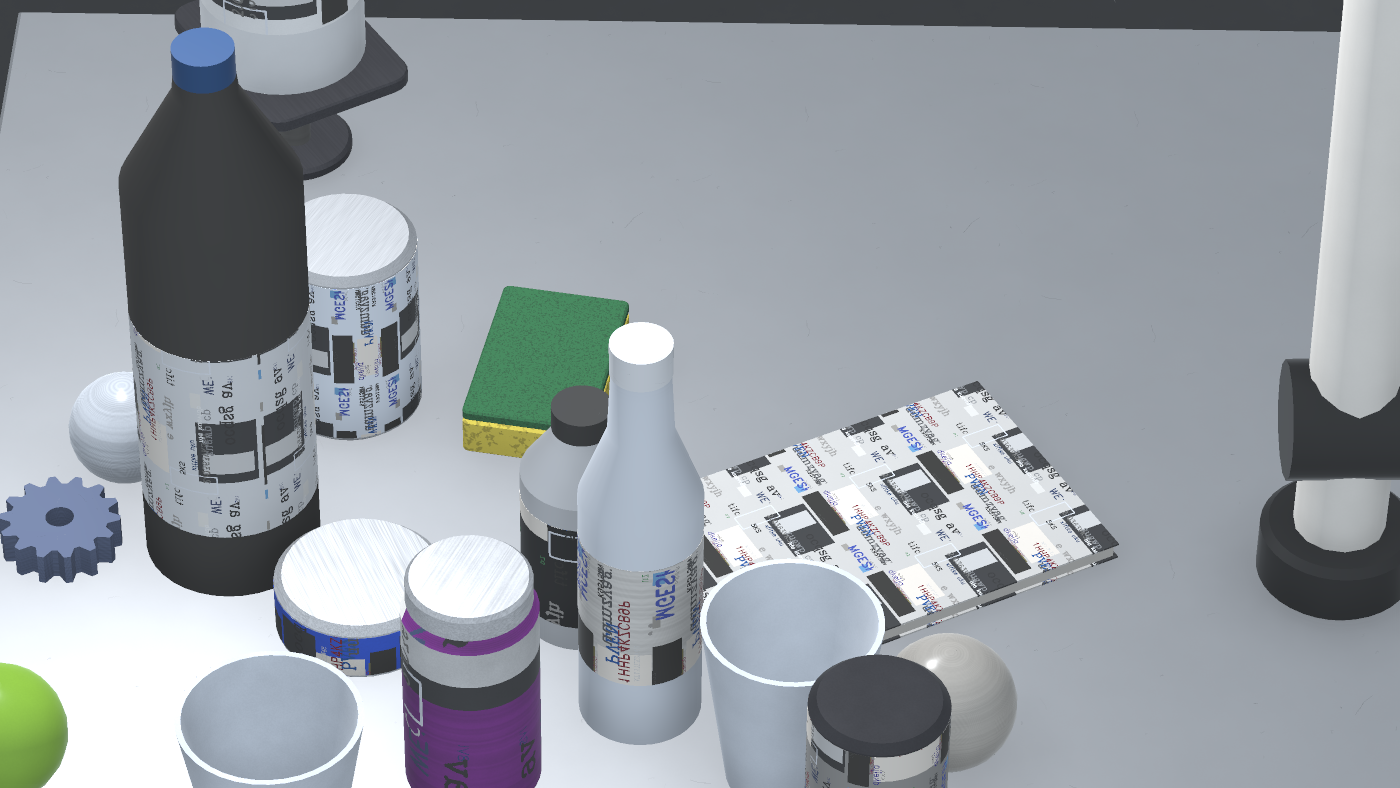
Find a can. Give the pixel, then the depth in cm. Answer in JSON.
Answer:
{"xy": [363, 315], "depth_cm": 272.9}

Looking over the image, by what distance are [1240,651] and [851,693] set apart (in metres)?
0.281

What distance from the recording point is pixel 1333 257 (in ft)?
8.456

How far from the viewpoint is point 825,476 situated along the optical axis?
275.6 cm

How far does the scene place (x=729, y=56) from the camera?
9.952ft

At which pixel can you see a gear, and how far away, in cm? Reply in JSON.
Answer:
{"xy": [60, 529], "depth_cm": 270.9}

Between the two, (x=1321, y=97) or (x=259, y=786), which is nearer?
(x=259, y=786)

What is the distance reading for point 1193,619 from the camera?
106.03 inches

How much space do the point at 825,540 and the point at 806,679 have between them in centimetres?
12.5

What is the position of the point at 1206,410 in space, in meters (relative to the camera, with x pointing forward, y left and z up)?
(2.812, -0.263, -0.009)

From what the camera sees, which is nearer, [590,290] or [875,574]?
[875,574]

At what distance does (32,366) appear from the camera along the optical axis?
282.9 cm

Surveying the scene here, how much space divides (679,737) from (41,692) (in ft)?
1.014

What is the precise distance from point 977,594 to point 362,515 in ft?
1.036

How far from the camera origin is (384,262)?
2.724 metres

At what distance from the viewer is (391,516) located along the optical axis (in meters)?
2.744

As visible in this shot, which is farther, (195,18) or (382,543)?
(195,18)

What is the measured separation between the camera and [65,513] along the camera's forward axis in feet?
8.936

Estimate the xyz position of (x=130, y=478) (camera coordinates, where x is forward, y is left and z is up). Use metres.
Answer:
(2.739, 0.288, -0.043)
